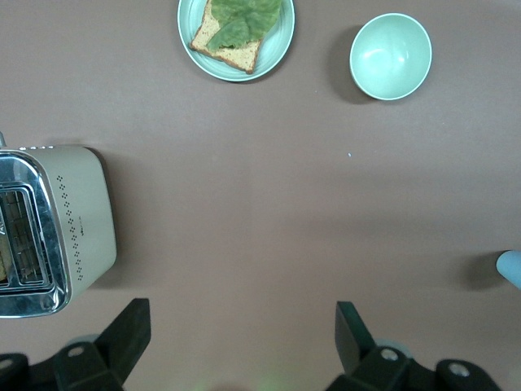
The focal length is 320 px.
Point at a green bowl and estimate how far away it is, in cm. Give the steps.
Location: (391, 49)
Opposite edges: (350, 56), (431, 56)
Size in the image = 431 − 350 = 81 px
Actual size ≈ 13.3 cm
Depth = focal length × actual size ÷ size in the image = 320 × 13.3 ÷ 81 = 52.5 cm
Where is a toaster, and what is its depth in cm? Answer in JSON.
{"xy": [57, 226], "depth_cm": 44.7}
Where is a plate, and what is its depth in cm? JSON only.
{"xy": [278, 40], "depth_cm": 54.8}
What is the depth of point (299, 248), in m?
0.636
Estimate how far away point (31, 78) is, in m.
0.570
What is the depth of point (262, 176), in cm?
60.8
